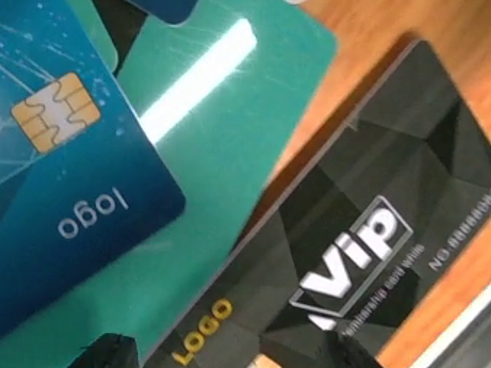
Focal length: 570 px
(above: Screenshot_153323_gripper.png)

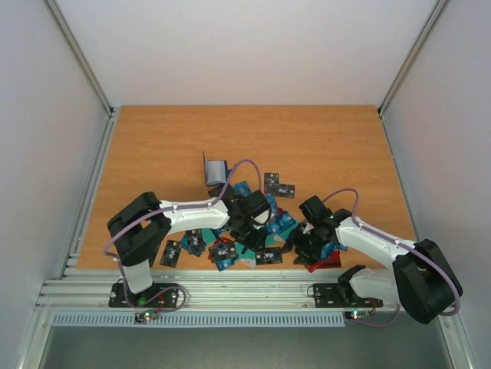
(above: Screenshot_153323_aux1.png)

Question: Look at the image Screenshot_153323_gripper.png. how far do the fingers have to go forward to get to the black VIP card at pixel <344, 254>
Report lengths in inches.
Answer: 1.2 inches

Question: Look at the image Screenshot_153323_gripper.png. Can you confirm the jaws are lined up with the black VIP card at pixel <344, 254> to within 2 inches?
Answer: Yes

